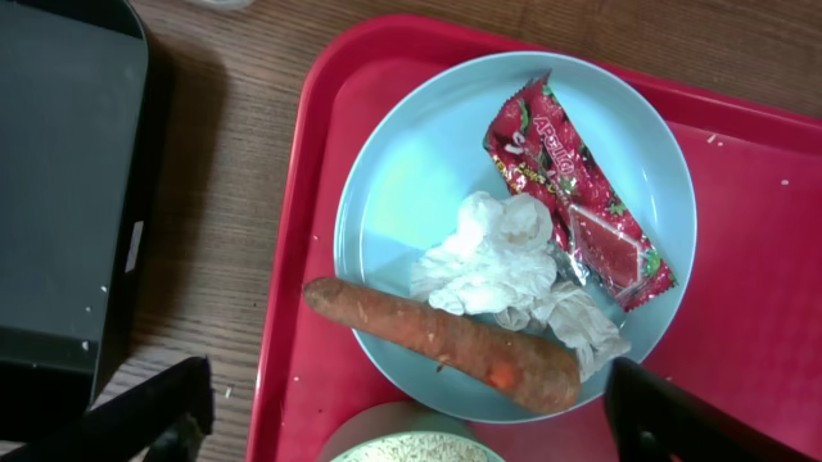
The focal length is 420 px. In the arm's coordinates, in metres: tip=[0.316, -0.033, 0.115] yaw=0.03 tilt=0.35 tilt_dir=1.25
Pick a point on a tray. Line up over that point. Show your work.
Tray: pixel (740, 344)
Where the gripper would land: (381, 268)
Offset right in the picture ≈ 0.220 m
Offset up in the picture ≈ -0.054 m
Picture right, in the arm's axes = (cos(yaw), sin(yaw)) = (cos(0.03), sin(0.03)) = (1.000, 0.030)
Picture up, in the arm's axes = (-sin(yaw), cos(yaw)) = (-0.030, 1.000)
Move = offset right × picture right + offset up × picture up = 0.220 × (1.000, 0.030) + (-0.054) × (-0.030, 1.000) = (0.222, -0.047) m
New position = tip + move = (0.316, -0.033) + (0.222, -0.047) = (0.538, -0.080) m
Distance to move = √(0.222² + (-0.047)²) = 0.227 m
Lined up to begin with (within 0.02 m)? 0.227 ≥ 0.02, so no
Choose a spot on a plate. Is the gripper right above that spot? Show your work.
Plate: pixel (424, 164)
Where the gripper would land: (381, 268)
Offset right in the picture ≈ 0.023 m
Offset up in the picture ≈ 0.052 m
Picture right, in the arm's axes = (cos(yaw), sin(yaw)) = (cos(0.03), sin(0.03)) = (1.000, 0.030)
Picture up, in the arm's axes = (-sin(yaw), cos(yaw)) = (-0.030, 1.000)
Move = offset right × picture right + offset up × picture up = 0.023 × (1.000, 0.030) + 0.052 × (-0.030, 1.000) = (0.021, 0.053) m
New position = tip + move = (0.316, -0.033) + (0.021, 0.053) = (0.337, 0.020) m
Distance to move = √(0.021² + 0.053²) = 0.057 m
Lined up (within 0.02 m)? 0.057 ≥ 0.02, so no
